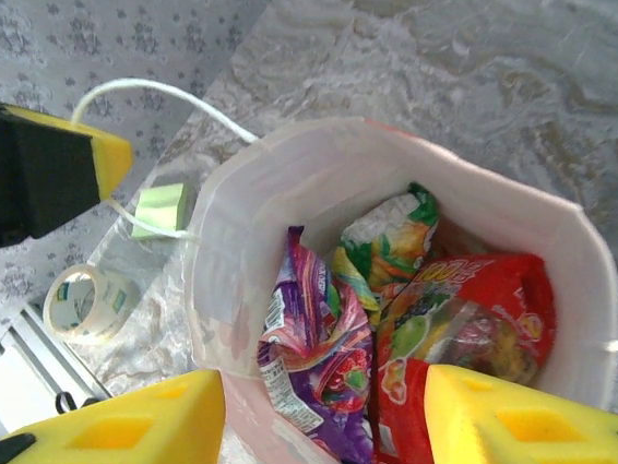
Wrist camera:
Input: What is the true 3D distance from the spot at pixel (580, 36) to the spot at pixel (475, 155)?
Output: 7.2 in
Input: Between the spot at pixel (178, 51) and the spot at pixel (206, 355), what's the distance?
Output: 22.9 in
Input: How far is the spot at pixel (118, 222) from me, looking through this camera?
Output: 25.6 in
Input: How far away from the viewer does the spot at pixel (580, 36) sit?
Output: 18.3 in
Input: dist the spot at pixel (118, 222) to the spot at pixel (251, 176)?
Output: 18.1 in
